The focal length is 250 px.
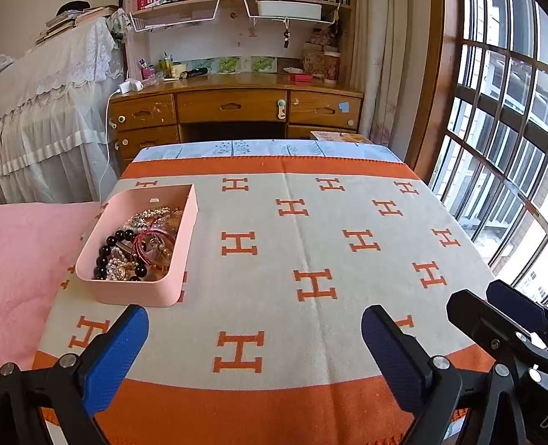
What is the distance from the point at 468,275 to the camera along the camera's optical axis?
0.302 m

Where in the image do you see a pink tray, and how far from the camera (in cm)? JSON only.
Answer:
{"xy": [171, 275], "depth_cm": 23.6}

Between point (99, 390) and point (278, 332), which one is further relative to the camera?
point (278, 332)

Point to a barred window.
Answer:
(522, 140)

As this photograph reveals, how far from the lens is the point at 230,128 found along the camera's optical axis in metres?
1.140

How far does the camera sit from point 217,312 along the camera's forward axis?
252mm

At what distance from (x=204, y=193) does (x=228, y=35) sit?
1.345 meters

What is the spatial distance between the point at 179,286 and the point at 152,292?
1.47 inches

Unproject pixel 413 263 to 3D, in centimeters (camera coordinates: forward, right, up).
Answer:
(31.9, 20.0, -5.5)

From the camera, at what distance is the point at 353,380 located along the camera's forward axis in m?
0.199

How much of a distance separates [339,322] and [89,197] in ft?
4.691

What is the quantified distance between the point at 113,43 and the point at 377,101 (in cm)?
133.7

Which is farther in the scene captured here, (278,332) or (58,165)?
(58,165)

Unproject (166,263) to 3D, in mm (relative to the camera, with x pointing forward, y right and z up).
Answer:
(287, -130, -50)

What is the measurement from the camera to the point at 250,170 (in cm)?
48.7

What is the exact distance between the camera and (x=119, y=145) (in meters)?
1.075

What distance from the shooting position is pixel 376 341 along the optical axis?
0.093 meters

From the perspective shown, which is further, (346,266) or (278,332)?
(346,266)

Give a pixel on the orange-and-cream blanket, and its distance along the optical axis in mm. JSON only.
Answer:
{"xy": [294, 244], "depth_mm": 337}

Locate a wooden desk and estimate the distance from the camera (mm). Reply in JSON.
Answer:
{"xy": [236, 108], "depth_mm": 1029}

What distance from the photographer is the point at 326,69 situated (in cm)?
111.6
